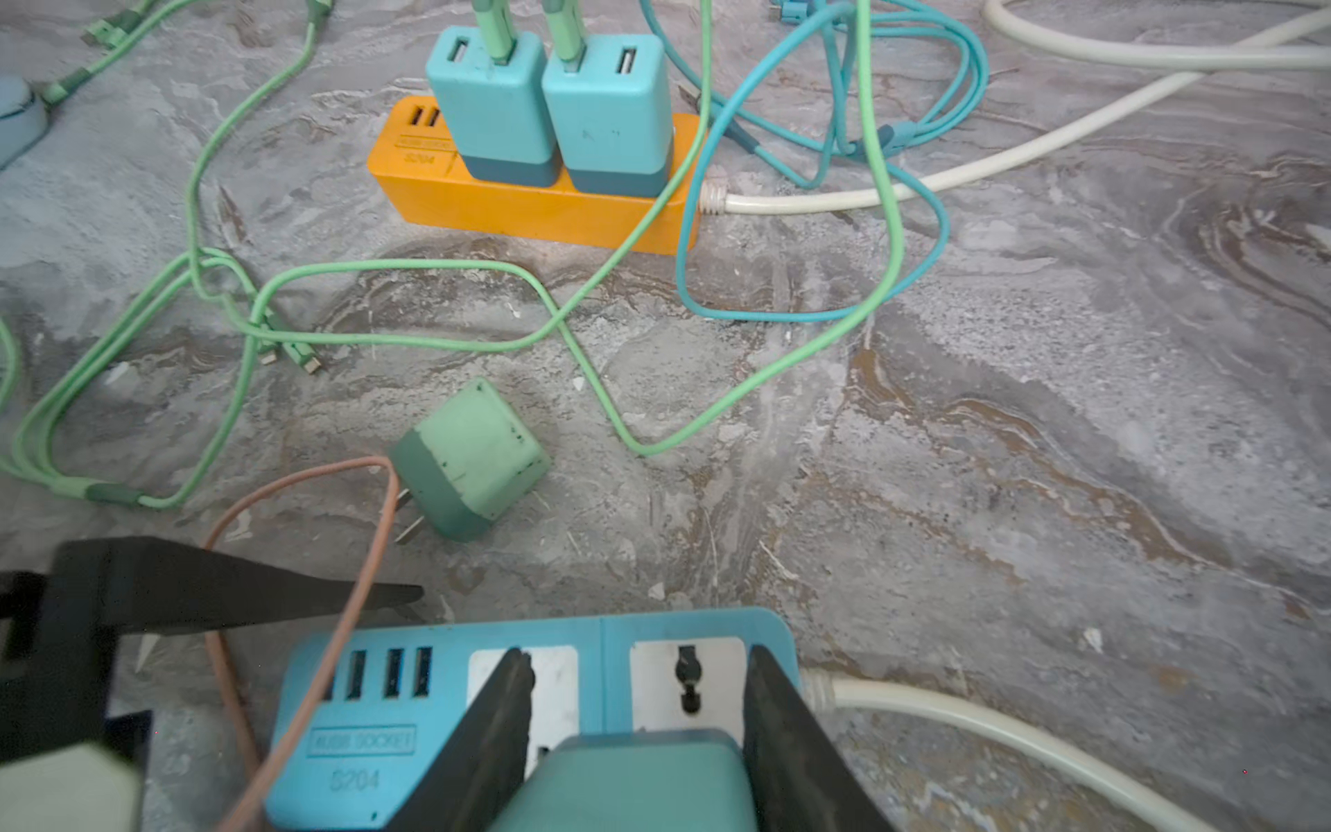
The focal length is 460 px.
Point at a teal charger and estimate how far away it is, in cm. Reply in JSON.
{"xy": [634, 785], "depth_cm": 7.3}
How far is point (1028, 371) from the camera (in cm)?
18.5
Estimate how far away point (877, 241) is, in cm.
21.2
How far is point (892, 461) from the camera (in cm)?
17.9
